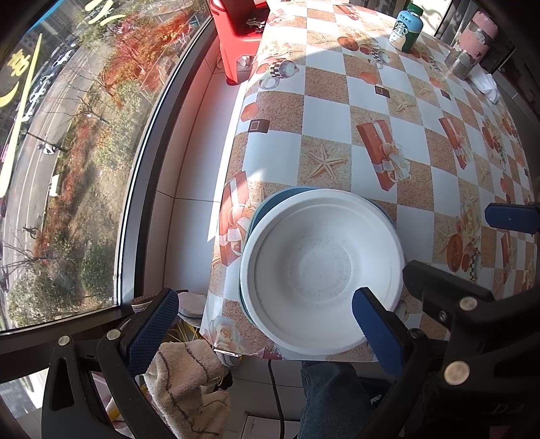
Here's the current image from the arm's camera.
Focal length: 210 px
<question>Does the photo show a desk? Write 1 for yes and 0 for no.</question>
<answer>1</answer>
<question>Range to the white bowl?</question>
<answer>222 millimeters</answer>
